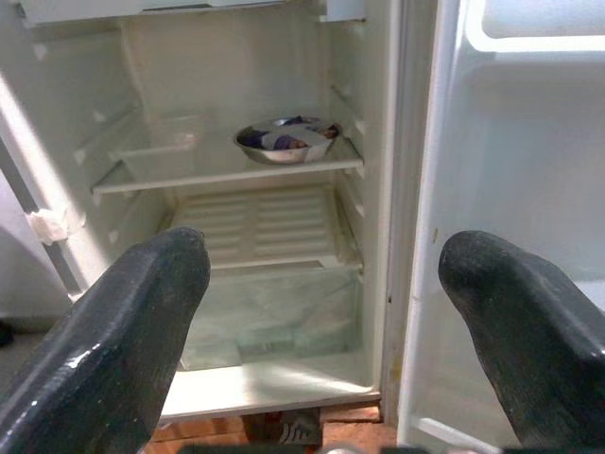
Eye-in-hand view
Compare pixel (233,433) with the steel bowl at pixel (285,139): which one is closer to the camera? -> The steel bowl at pixel (285,139).
So which is further, pixel (541,262) or pixel (303,42)? -> Pixel (303,42).
What's the camera depth reading for pixel (549,313), in cm? -> Roughly 6.4 cm.
Which is more close to camera, pixel (412,307) or pixel (336,225)? -> Pixel (412,307).
Guess how far pixel (583,49) is from the lens. Give it in cm. -> Roughly 22.5 cm.
Distance between the steel bowl at pixel (285,139) and pixel (541,262) please
Give it in cm. -> Roughly 49.0 cm.
Roughly how far is pixel (336,225) from pixel (583,49) in the actual scene, in cm? -> Roughly 46.3 cm.
